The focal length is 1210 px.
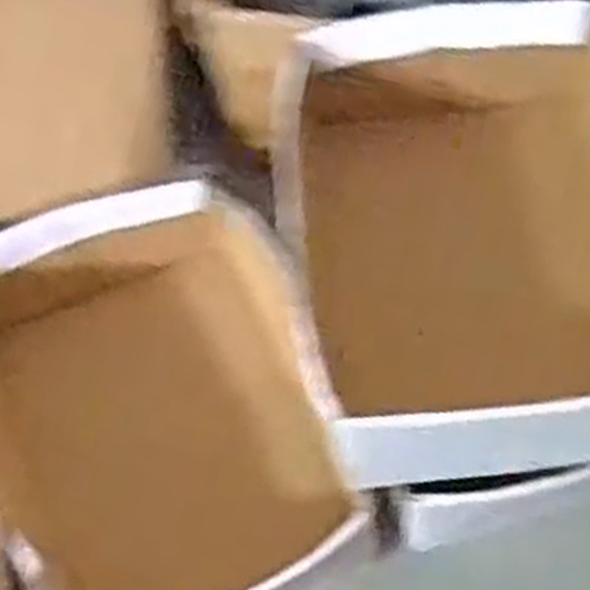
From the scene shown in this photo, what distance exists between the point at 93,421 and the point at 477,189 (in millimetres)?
242

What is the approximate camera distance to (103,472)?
0.66 m

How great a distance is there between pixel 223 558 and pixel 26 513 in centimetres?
10.5

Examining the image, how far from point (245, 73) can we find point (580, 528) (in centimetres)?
30.3

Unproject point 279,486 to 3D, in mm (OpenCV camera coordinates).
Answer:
(-9, 104, 654)

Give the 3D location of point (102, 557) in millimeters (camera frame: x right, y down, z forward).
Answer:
(-101, 138, 636)

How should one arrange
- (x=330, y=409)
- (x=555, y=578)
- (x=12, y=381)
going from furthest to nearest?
(x=12, y=381) → (x=555, y=578) → (x=330, y=409)

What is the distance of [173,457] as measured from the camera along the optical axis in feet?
2.18

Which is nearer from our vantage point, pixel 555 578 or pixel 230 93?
pixel 555 578

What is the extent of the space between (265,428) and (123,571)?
0.356ft

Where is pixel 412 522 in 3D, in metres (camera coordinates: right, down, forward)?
(0.060, 0.117, 0.612)

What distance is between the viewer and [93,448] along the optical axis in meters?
0.66

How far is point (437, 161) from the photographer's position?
655 mm

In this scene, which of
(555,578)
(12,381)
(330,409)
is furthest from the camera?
(12,381)

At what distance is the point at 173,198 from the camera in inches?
26.57

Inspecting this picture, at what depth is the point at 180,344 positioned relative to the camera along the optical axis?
0.69 meters

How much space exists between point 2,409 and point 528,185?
0.998 ft

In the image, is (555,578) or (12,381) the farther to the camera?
(12,381)

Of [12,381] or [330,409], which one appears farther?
[12,381]

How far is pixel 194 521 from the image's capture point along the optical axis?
0.65 metres

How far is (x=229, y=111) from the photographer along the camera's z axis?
2.246 feet

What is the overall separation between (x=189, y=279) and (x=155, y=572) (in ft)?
0.55

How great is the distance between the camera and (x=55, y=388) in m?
0.67
